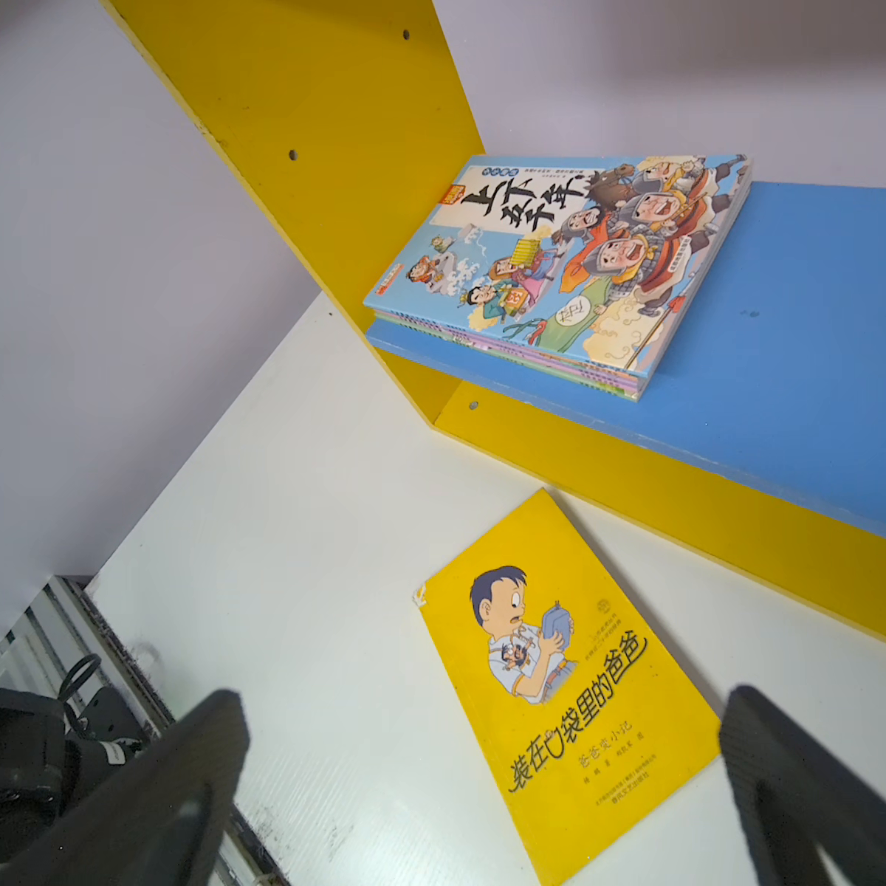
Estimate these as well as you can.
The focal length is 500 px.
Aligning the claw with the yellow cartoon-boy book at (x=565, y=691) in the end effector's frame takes 6.2 centimeters to the right and 22.1 centimeters down.
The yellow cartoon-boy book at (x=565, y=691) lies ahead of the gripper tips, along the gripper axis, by 17.8 centimeters.
